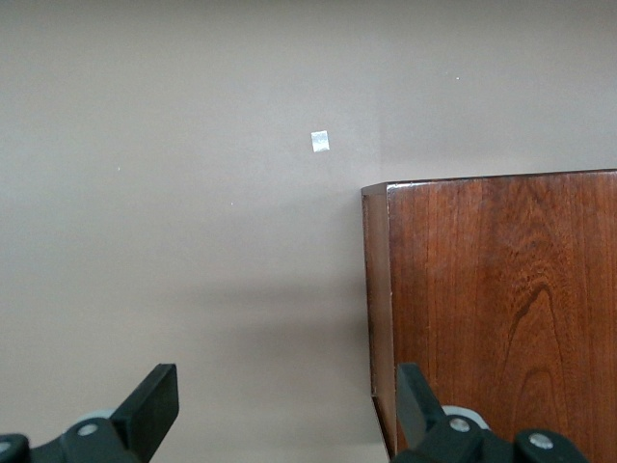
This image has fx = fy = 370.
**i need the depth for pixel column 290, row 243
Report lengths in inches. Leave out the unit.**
23.2

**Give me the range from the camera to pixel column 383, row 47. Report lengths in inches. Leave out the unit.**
22.2

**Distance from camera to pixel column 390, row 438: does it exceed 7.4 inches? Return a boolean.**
true

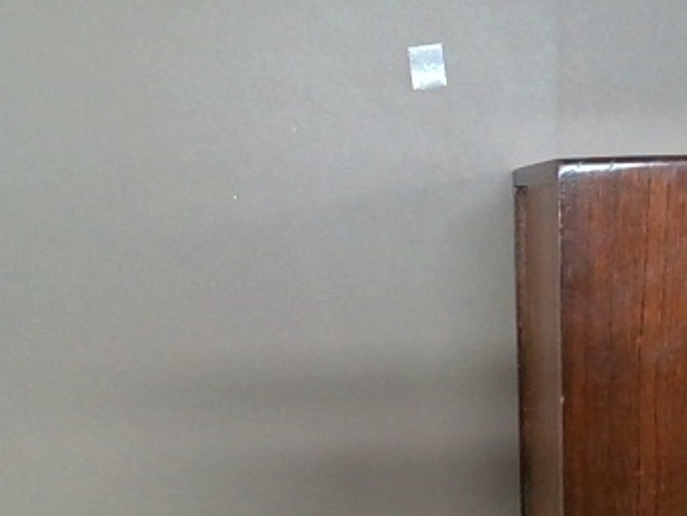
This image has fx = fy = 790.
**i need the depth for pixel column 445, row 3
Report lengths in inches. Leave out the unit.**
22.2

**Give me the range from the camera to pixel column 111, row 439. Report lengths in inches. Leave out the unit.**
24.1

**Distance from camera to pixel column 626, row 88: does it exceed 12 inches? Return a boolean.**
true

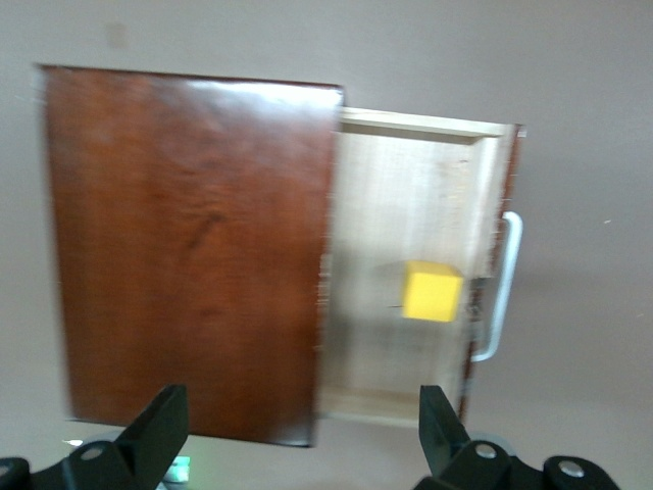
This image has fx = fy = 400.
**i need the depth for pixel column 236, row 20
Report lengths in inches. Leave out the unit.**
19.9

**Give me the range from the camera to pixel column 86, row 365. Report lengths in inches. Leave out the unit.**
15.5

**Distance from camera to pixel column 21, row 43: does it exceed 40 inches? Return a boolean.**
false

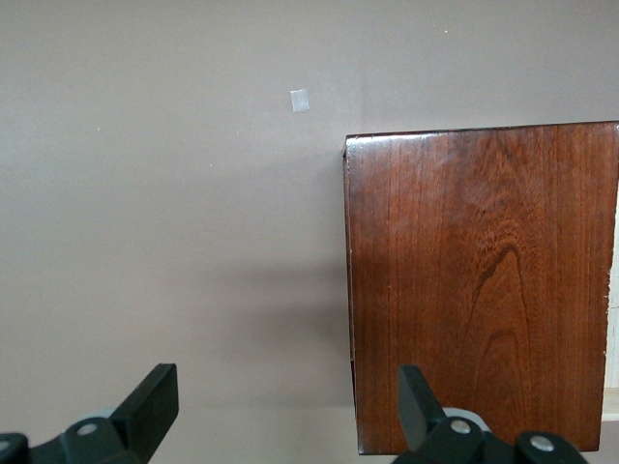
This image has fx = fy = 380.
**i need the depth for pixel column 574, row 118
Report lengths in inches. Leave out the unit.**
21.4

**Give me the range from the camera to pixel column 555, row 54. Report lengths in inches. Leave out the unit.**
21.0

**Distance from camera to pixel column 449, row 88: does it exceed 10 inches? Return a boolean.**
true

